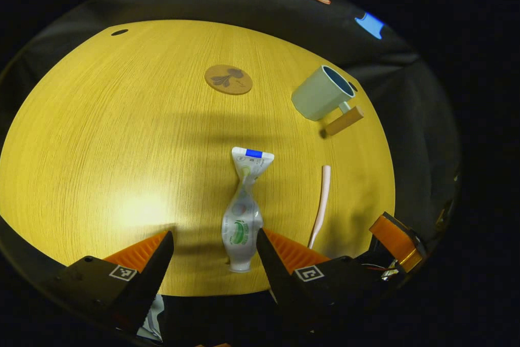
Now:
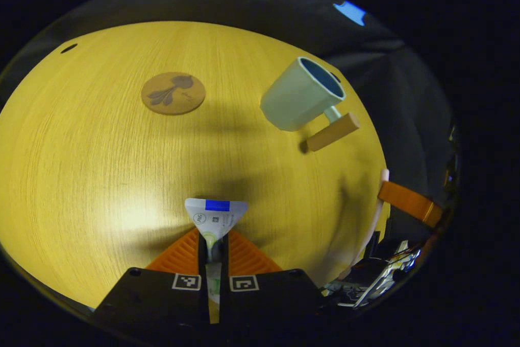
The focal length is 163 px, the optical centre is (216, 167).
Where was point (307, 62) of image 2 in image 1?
[328, 70]
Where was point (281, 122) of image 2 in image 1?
[306, 113]
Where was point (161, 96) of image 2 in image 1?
[221, 80]
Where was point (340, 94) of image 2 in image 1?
[351, 93]
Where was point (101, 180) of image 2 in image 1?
[170, 131]
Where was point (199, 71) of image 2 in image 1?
[246, 67]
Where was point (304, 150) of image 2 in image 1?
[323, 136]
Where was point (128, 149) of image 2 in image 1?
[196, 112]
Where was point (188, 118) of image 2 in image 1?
[241, 98]
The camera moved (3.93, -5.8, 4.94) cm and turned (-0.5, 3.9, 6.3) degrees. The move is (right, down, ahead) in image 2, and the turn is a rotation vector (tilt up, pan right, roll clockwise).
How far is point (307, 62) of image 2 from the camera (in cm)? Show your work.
In image 1: (328, 70)
Lens distortion: too large to triangulate
Estimated depth ≈ 12.9 cm
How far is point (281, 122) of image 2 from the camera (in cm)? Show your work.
In image 1: (306, 113)
Lens distortion: too large to triangulate
Estimated depth ≈ 18.8 cm
